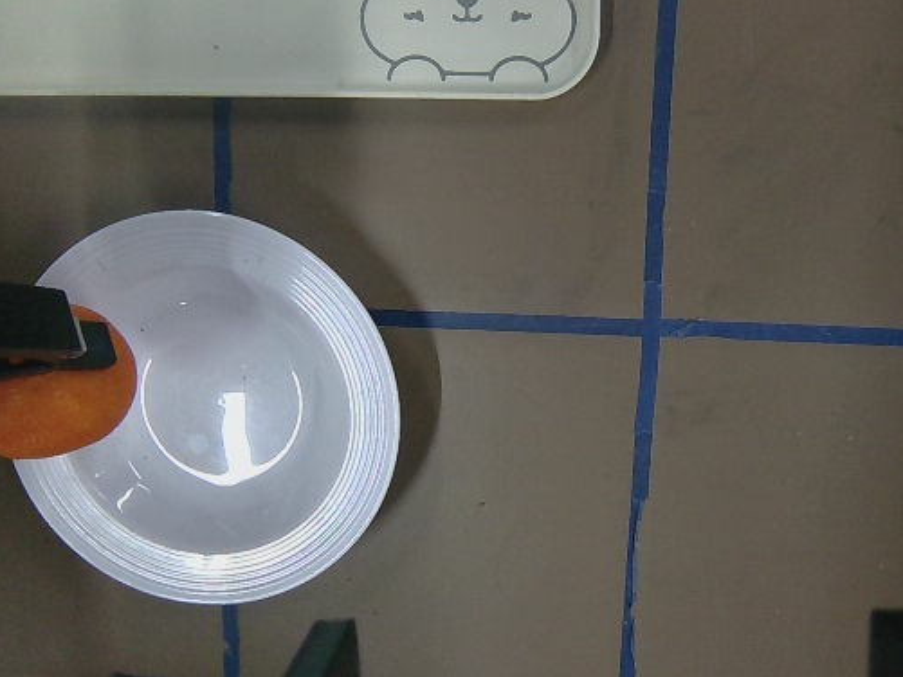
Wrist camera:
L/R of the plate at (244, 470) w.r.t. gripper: left
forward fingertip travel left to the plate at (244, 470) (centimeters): 32.7
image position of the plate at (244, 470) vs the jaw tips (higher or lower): higher
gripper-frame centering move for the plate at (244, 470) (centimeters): 19.0 left, then 6.1 down
